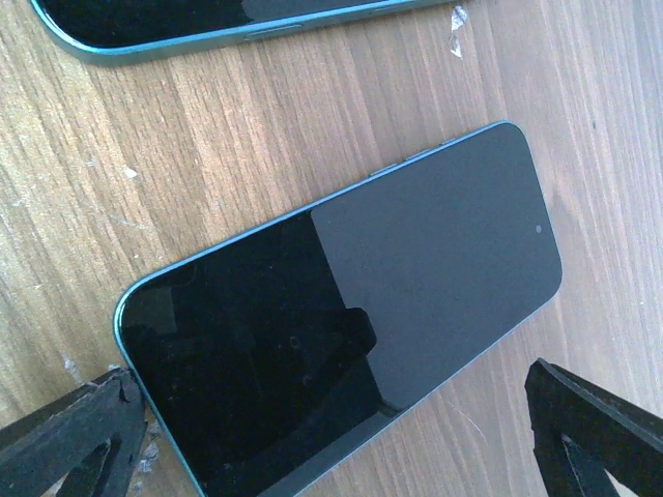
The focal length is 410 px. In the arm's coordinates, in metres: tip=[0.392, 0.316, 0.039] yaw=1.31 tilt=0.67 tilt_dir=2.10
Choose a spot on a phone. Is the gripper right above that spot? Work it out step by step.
Phone: pixel (282, 344)
Where the gripper would land: (304, 370)
Offset right in the image: about -0.006 m
Offset up in the image: about 0.008 m
Image right, in the arm's axes = (cos(yaw), sin(yaw)) = (cos(1.31), sin(1.31)) = (0.258, 0.966)
Image up, in the arm's axes = (-sin(yaw), cos(yaw)) = (-0.966, 0.258)
Move = offset right * image right + offset up * image up = -0.006 * (0.258, 0.966) + 0.008 * (-0.966, 0.258) = (-0.009, -0.004) m
New position = tip + move = (0.392, 0.316) + (-0.009, -0.004) = (0.383, 0.312) m
Length of the move = sqrt((-0.009)^2 + (-0.004)^2) = 0.010 m
Lined up (within 0.02 m)? 0.010 < 0.02, so yes
